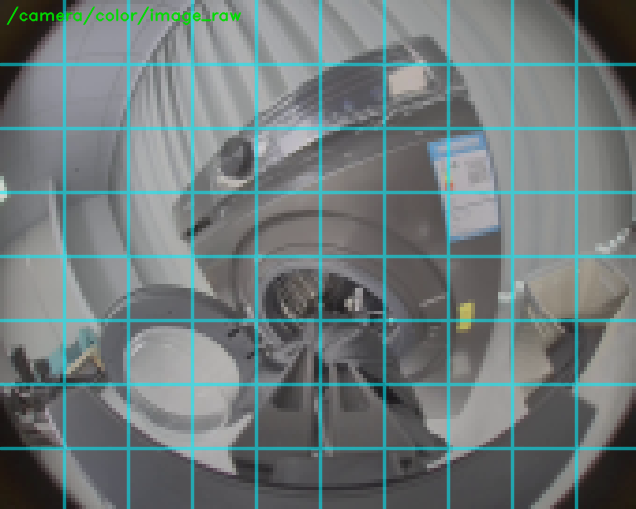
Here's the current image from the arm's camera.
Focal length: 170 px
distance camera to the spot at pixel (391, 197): 17.7 centimetres
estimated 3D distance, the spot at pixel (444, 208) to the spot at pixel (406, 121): 9.9 centimetres
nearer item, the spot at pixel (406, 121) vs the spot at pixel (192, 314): the spot at pixel (406, 121)
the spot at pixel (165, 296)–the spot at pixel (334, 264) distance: 35.7 centimetres
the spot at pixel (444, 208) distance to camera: 15.9 centimetres
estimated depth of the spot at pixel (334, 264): 24.5 centimetres
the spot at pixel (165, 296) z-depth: 28.4 centimetres
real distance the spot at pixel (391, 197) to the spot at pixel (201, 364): 49.4 centimetres
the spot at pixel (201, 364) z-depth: 31.0 centimetres
